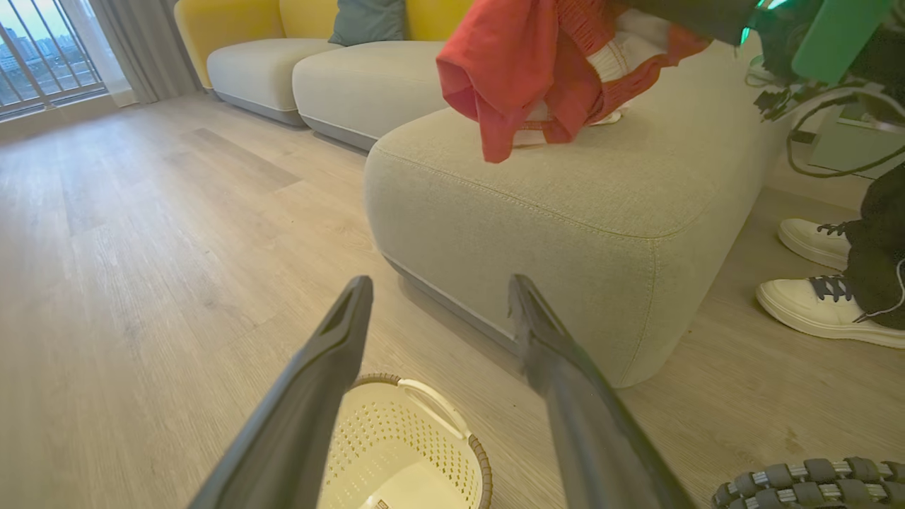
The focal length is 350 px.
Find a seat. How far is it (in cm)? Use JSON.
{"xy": [566, 211], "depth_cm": 39.5}
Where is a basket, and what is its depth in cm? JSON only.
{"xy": [396, 453], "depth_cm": 50.0}
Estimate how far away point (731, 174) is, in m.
0.454
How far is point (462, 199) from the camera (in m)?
0.478
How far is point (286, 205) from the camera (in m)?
1.177
